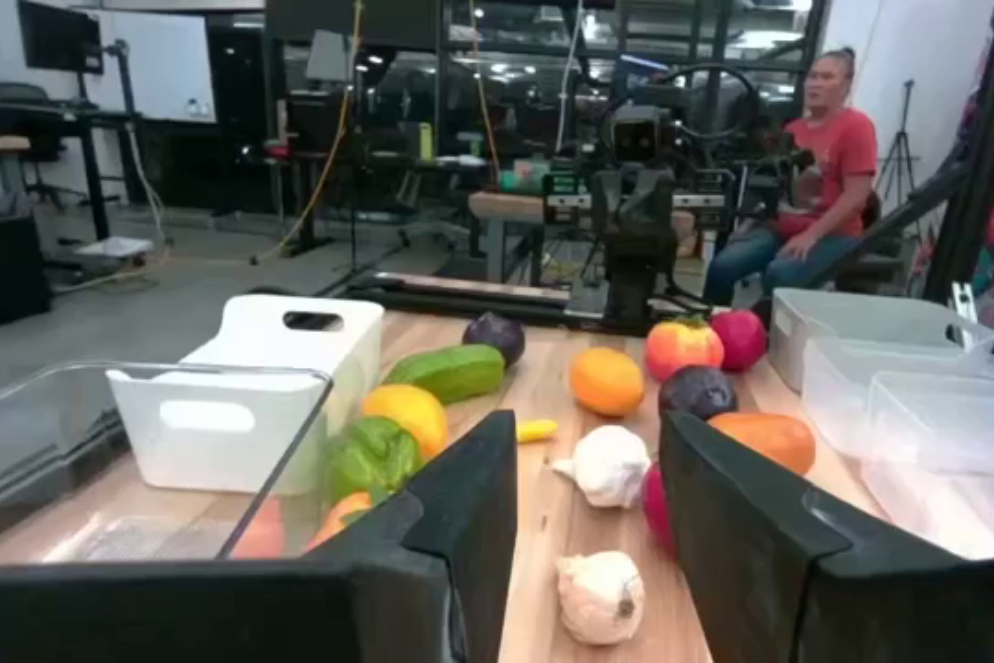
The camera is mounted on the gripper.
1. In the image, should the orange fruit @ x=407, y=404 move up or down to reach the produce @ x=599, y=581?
down
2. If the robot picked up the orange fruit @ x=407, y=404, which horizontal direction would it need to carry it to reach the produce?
right
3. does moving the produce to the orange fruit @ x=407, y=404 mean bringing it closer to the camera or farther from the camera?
farther
